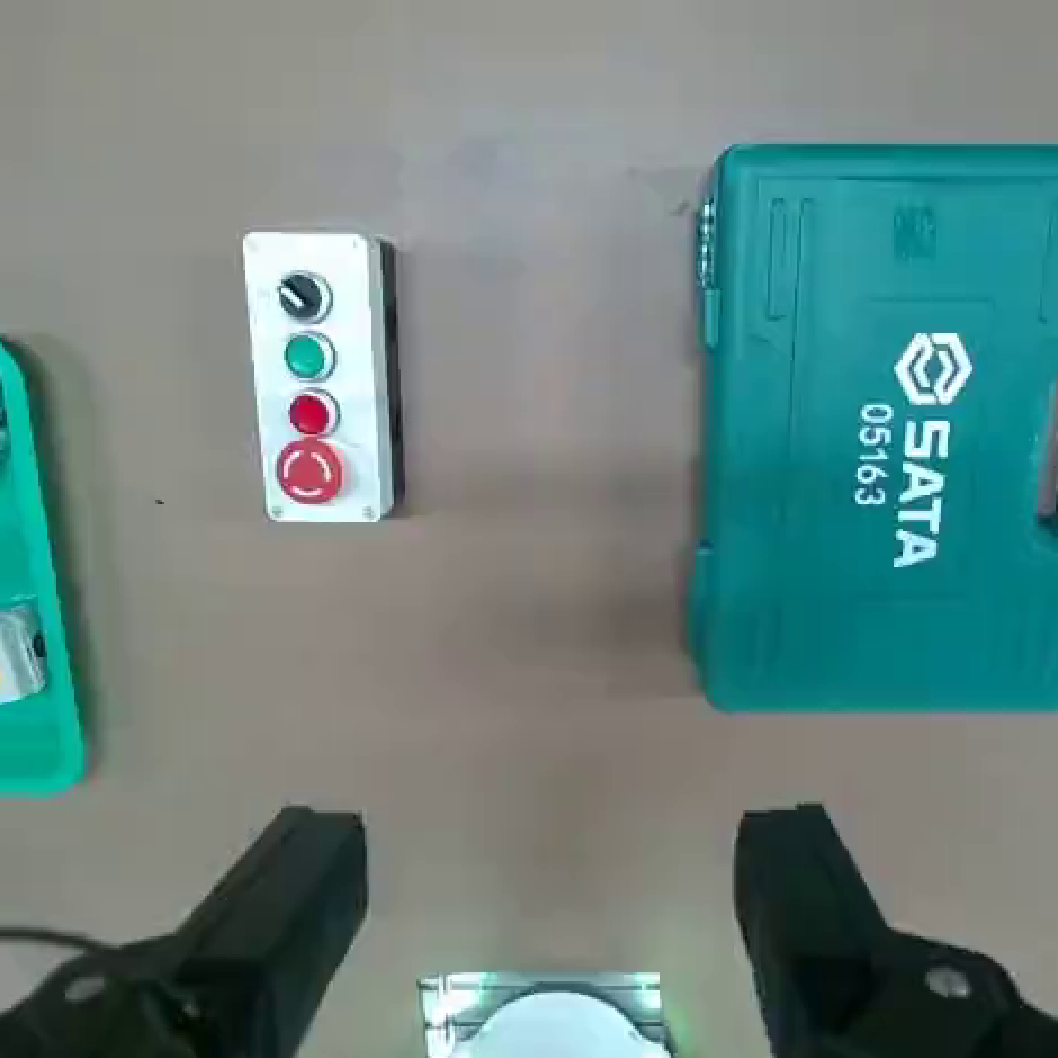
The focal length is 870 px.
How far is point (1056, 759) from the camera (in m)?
0.656
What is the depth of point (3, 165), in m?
0.542
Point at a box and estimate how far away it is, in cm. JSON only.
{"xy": [323, 379], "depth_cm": 50.7}
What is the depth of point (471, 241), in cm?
55.4
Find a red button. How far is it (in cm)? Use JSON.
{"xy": [309, 471], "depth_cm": 50.8}
